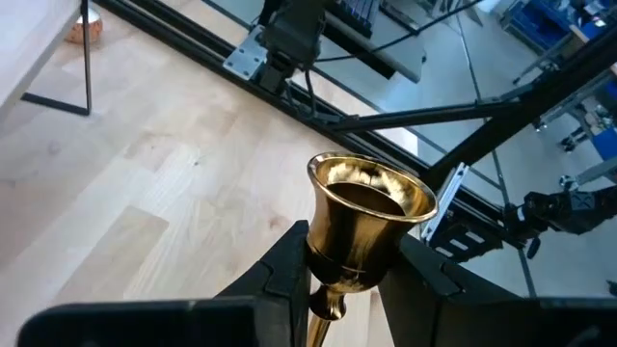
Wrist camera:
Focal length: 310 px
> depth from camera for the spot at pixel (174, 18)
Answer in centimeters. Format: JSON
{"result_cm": 53.5}
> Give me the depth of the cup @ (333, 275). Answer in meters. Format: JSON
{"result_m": 0.078}
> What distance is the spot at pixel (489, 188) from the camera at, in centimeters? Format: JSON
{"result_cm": 252.8}
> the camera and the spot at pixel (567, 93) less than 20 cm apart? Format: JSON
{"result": false}
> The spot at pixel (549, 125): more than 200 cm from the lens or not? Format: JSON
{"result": true}
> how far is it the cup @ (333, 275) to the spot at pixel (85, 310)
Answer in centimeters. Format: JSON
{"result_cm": 5.4}
